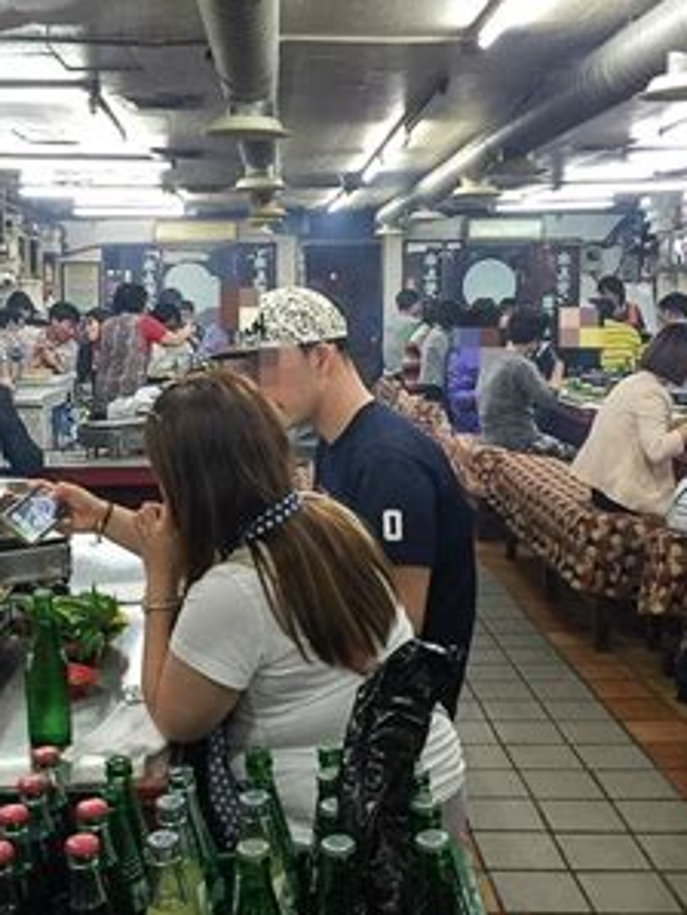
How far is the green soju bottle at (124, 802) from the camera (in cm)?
172.5
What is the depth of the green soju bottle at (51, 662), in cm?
230.1
